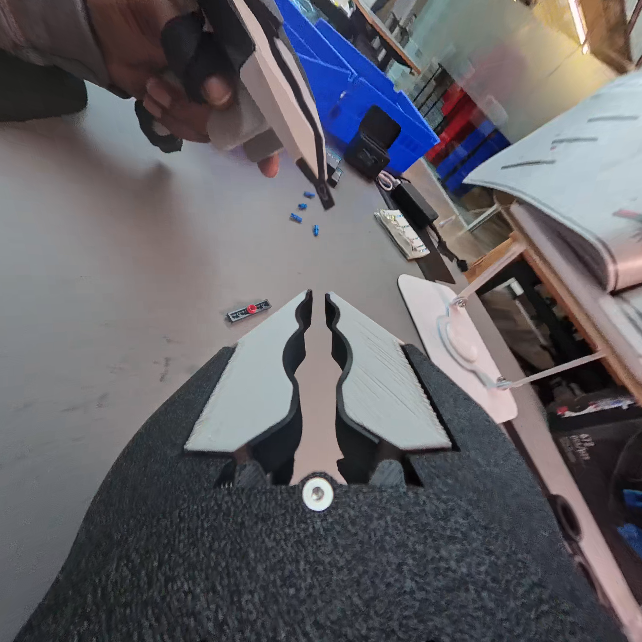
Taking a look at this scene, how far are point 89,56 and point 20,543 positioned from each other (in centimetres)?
28.2

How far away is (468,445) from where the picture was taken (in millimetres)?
65

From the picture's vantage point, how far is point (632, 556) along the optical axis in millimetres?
331

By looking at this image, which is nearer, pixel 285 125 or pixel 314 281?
pixel 285 125

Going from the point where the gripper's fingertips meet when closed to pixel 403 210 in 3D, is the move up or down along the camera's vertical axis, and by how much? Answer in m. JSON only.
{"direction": "up", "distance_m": 0.218}

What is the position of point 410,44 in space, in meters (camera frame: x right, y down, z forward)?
(1.585, -4.872, 4.754)

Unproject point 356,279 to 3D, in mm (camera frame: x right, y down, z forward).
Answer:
(45, -53, 338)

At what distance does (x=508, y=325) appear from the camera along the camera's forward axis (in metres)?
2.714

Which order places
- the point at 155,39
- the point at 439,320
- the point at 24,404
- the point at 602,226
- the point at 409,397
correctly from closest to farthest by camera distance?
the point at 409,397, the point at 24,404, the point at 155,39, the point at 602,226, the point at 439,320

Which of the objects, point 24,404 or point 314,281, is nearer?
point 24,404

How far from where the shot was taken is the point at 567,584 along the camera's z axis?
0.044 metres

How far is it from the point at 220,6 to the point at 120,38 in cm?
9.6

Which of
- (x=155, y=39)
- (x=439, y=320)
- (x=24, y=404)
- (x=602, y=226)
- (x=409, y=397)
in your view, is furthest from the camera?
(x=439, y=320)

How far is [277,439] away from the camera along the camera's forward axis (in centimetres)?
6.8

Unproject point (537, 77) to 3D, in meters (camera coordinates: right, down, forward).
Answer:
(2.609, -2.936, 3.246)

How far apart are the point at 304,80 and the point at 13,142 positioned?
0.203m

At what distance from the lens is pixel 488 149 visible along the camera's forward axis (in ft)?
12.384

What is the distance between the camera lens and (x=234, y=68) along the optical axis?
153 millimetres

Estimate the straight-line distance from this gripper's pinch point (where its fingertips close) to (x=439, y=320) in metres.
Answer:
0.295

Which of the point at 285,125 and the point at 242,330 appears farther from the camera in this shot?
the point at 242,330

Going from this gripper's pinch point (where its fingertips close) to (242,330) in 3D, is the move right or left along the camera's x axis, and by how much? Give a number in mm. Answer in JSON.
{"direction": "left", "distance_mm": 62}

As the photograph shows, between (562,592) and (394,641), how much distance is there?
0.030 m

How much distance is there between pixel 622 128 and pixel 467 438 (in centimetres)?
39.4

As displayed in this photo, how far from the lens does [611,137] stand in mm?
265

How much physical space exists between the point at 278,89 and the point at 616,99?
38.0 cm

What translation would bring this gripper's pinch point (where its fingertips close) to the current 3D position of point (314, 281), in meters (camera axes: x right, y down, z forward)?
(-0.007, -0.028, 0.137)

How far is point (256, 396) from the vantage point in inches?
3.00
